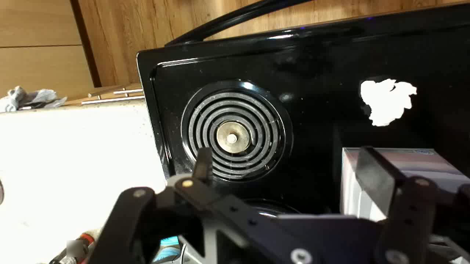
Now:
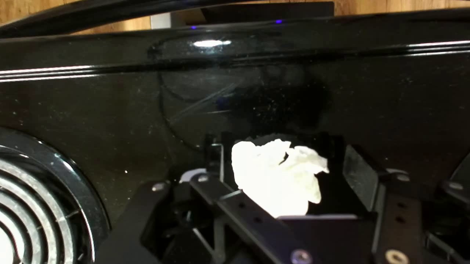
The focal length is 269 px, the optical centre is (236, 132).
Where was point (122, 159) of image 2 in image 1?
[300, 92]
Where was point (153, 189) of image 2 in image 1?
on the gripper
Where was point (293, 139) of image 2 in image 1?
[397, 77]
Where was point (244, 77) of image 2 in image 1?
[371, 45]
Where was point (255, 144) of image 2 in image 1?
[374, 81]
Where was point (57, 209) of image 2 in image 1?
[270, 117]
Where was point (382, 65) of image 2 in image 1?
[456, 32]
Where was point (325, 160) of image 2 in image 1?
[415, 87]
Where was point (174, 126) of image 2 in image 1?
[329, 73]
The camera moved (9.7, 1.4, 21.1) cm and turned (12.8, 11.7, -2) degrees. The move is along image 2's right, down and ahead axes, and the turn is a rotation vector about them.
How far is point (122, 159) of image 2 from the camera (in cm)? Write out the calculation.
Same point in image 1: (300, 92)
Lens distortion: small
With the camera's turn undone = (300, 92) rotated by (-12.8, -11.7, 2) degrees = (244, 154)
Parallax in x = 244 - 122 = 122 px
Pixels from centre = 244 - 236 = 8 px
Depth = (focal length · move right - pixels from centre · move ahead) / parallax = (269 · 9.7 - 8 · 21.1) / 122 = (2609.3 - 168.8) / 122 = 2440.5 / 122 = 20.0 cm
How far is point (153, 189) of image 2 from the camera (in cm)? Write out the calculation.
Same point in image 1: it moves with the camera, so can't triangulate
Estimated depth ≈ 10.8 cm
